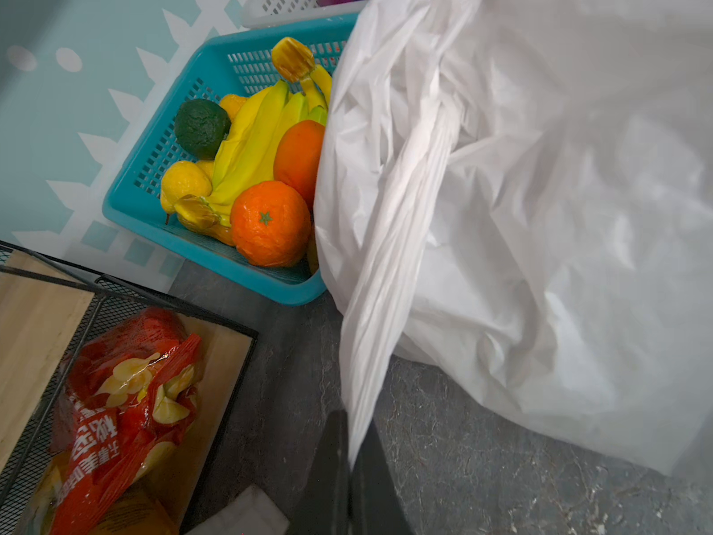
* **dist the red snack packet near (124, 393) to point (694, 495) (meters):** 0.407
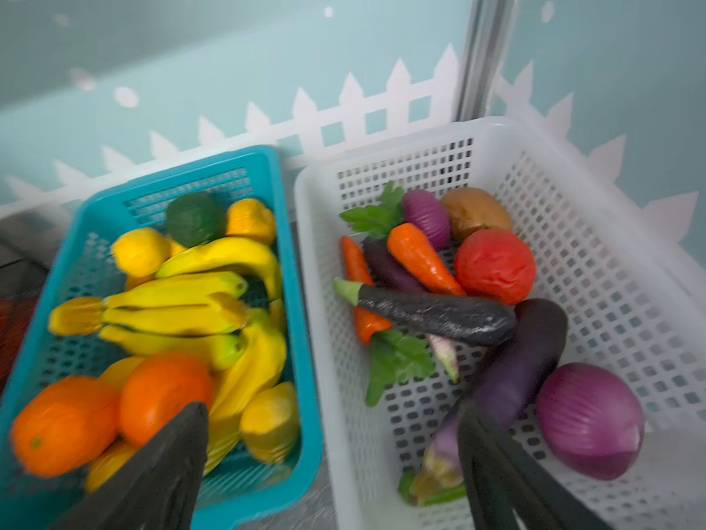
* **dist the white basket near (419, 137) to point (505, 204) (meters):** 0.128
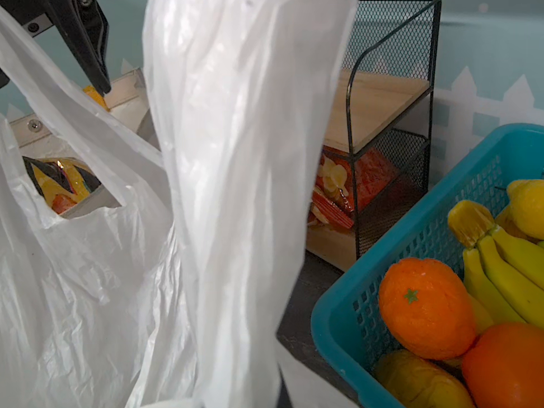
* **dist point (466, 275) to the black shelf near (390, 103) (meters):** 0.169
